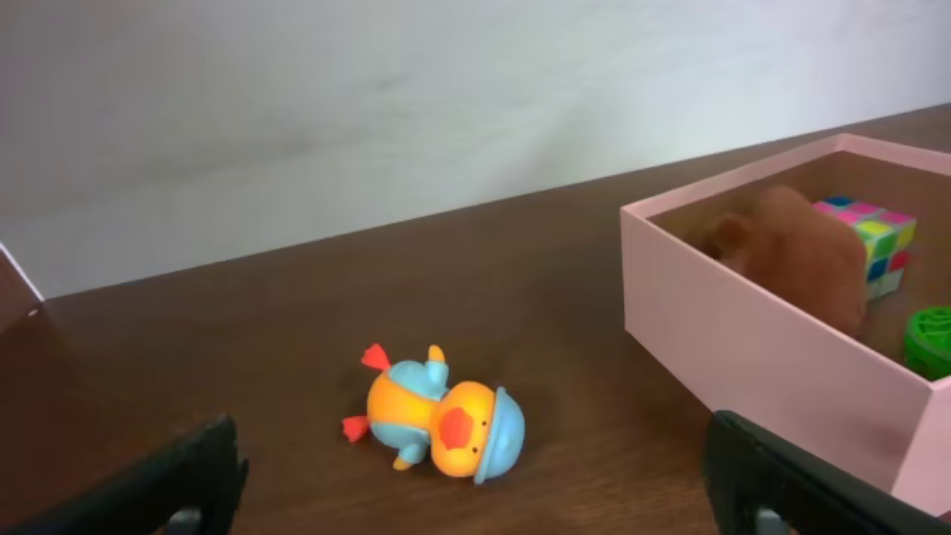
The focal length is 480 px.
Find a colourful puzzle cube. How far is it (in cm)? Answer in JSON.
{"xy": [883, 228], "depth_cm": 30.7}
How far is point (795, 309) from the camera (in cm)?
20.8
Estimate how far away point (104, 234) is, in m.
0.584
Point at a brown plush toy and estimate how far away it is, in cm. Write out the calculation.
Pixel: (788, 245)
Endpoints: (735, 214), (864, 288)
Size in the image = √((864 - 735)² + (288 - 214)²) = 149 px
Real size ≈ 8.6 cm
Distance from the camera = focal length · real size / size in the image = 480 · 8.6 / 149 = 27.7 cm
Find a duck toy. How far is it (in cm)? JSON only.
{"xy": [461, 424], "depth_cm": 26.0}
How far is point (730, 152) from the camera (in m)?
0.615
